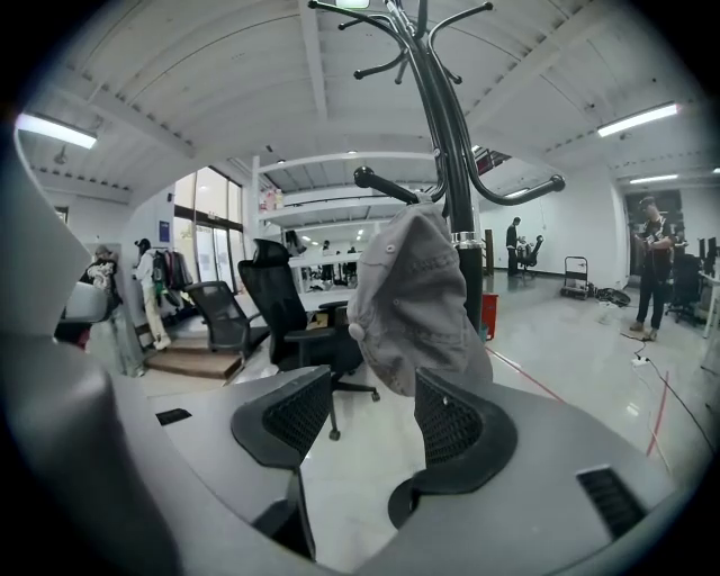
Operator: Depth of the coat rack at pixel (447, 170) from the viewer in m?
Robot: 0.171
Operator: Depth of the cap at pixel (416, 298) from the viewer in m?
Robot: 0.147
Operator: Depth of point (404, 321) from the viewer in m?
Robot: 0.144
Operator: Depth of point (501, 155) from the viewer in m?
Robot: 2.740
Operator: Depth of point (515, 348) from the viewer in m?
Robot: 1.311
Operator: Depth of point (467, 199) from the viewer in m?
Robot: 0.175
